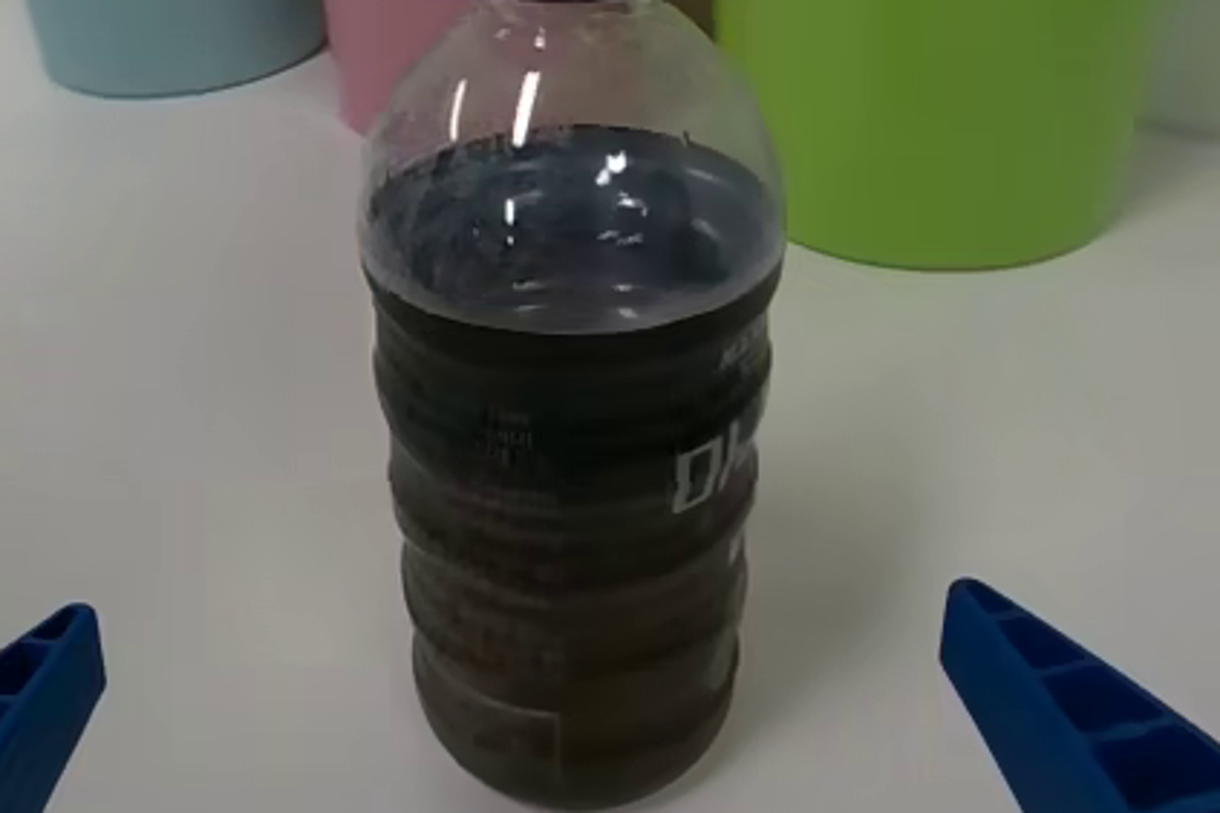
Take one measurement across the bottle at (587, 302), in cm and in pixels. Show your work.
Real size ≈ 6.3 cm
Opposite edges: (365, 278), (769, 322)
Apparent size = √((769 − 365)² + (322 − 278)²) = 406 px
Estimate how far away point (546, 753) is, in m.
0.213
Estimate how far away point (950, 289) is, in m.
0.375
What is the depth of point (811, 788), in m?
0.228
